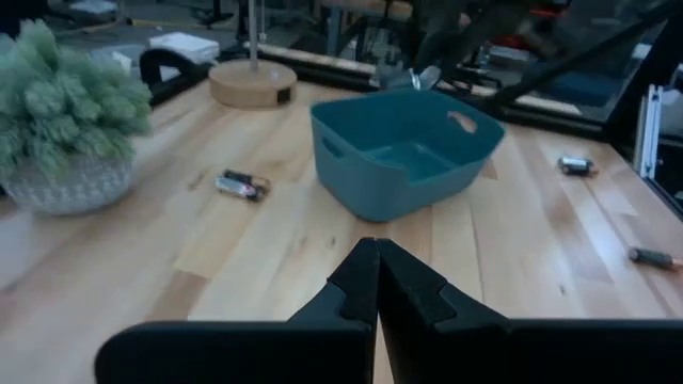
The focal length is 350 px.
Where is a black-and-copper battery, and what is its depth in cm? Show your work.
Location: (574, 165)
Edge pixels: (558, 165), (595, 168)
Span in the image = √((595 - 558)² + (168 - 165)²) = 37 px
Actual span ≈ 5.2 cm
Depth = focal length · actual span / span in the image = 350 · 5.2 / 37 = 49.2 cm
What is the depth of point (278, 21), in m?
4.231
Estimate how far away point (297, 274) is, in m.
0.286
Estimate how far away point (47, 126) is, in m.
0.239
